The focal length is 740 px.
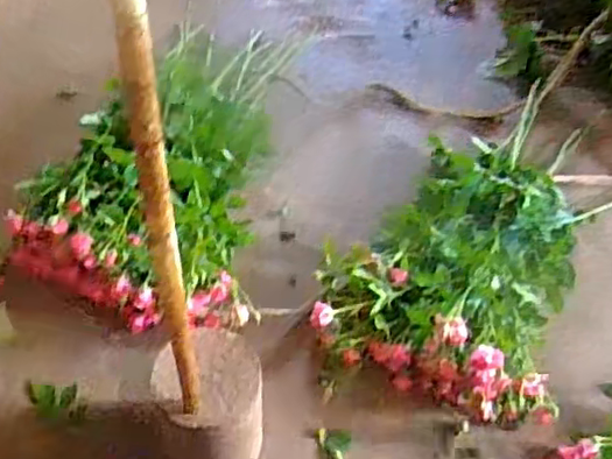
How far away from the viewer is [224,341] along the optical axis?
86.7 cm

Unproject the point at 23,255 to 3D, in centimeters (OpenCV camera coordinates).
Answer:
(-40.9, 3.8, 106.8)

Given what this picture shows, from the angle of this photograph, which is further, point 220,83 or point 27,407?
point 220,83

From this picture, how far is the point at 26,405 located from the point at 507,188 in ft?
2.636

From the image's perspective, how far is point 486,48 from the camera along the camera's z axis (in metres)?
1.578

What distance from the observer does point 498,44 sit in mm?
1579

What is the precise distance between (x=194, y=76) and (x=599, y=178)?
738 millimetres

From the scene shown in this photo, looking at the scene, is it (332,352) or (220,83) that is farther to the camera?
(220,83)

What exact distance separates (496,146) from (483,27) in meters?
0.422

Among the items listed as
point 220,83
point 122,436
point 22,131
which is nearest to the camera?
point 122,436

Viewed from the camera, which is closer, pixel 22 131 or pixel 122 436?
pixel 122 436

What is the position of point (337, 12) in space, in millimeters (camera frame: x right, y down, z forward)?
(71, -493, 1669)

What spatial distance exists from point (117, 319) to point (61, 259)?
0.118 meters

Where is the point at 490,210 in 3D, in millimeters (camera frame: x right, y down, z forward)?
(296, -31, 1192)

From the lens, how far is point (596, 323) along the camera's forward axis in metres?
1.133

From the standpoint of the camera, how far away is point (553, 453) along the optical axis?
0.950 m

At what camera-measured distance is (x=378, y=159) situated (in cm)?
135.9

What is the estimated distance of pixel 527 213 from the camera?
118.4 centimetres

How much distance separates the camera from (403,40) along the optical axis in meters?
1.593

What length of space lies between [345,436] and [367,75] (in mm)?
782

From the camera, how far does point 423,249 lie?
111.1 centimetres

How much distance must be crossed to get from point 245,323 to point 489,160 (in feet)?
1.659

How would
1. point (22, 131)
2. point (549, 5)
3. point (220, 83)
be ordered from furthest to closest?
point (22, 131) > point (549, 5) > point (220, 83)
